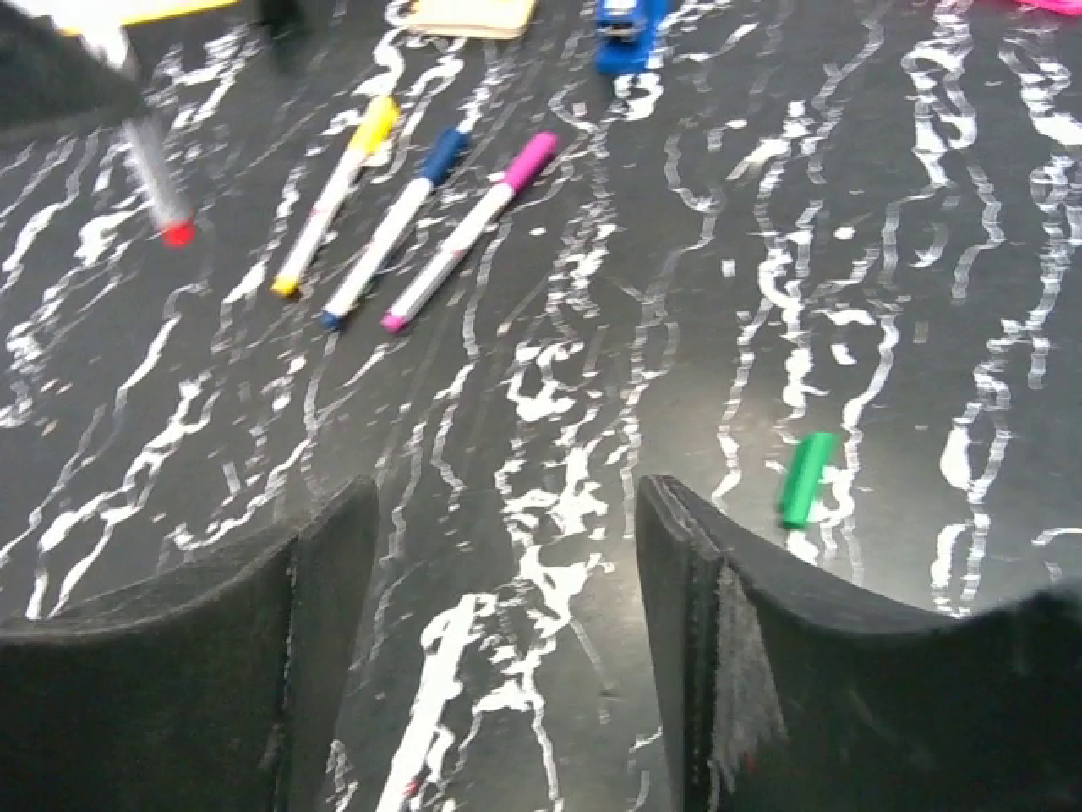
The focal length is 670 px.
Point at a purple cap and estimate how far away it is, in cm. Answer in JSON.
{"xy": [538, 151], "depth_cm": 36.7}
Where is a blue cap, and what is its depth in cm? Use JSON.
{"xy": [452, 139], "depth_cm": 38.1}
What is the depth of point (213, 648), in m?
0.072
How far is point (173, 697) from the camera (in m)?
0.064
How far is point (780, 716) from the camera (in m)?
0.070
